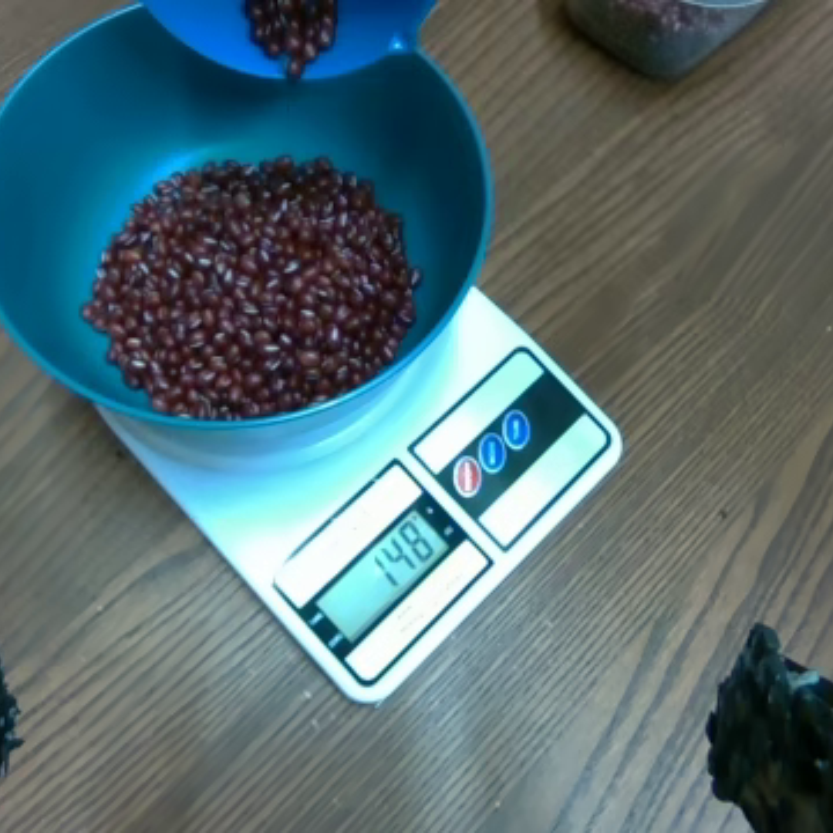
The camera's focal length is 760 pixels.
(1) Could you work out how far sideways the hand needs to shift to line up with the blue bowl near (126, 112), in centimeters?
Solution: left 9.6 cm
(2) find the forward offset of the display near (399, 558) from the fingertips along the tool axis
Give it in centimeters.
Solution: 16.5 cm
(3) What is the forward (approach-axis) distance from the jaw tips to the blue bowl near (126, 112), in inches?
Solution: 9.3 in
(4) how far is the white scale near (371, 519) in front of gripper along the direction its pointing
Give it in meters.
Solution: 0.174 m
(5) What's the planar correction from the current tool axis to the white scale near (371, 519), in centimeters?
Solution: left 0.2 cm, then down 9.1 cm
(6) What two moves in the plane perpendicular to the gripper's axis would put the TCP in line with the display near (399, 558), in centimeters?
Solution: right 0.8 cm, then down 10.3 cm
